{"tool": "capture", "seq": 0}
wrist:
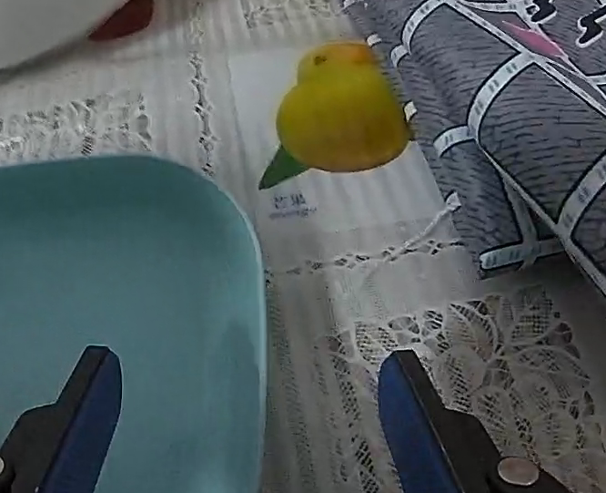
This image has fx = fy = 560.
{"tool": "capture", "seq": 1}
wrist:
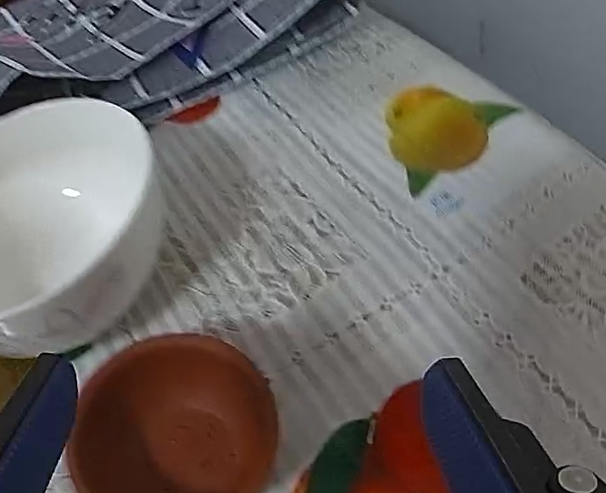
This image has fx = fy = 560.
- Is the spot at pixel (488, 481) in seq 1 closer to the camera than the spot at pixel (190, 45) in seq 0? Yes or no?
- Yes
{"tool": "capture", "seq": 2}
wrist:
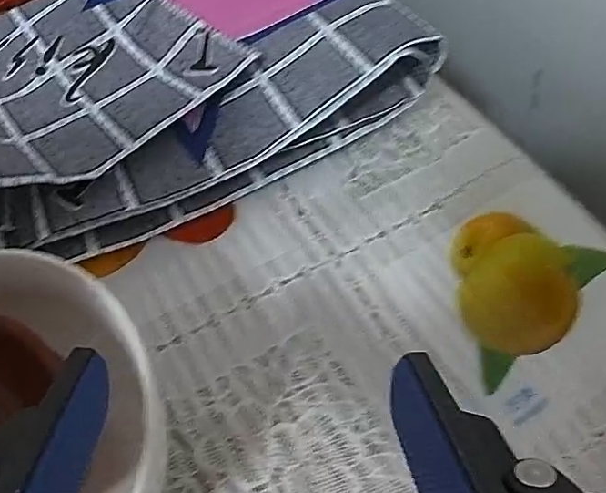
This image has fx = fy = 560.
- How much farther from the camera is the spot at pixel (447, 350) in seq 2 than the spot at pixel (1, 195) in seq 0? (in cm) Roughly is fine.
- 3 cm
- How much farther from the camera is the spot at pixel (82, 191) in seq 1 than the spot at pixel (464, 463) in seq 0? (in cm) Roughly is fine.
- 16 cm
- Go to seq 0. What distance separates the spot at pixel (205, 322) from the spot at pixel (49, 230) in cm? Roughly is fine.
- Roughly 7 cm
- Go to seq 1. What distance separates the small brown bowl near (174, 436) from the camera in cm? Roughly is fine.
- Roughly 19 cm
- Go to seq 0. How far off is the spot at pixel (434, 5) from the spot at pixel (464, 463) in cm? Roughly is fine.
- Roughly 15 cm
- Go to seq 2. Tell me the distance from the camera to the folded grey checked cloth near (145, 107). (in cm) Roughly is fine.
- Roughly 25 cm
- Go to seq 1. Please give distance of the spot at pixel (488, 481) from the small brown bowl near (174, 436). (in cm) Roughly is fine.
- Roughly 14 cm
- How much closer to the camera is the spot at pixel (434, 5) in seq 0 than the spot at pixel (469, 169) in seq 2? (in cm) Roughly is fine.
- 7 cm
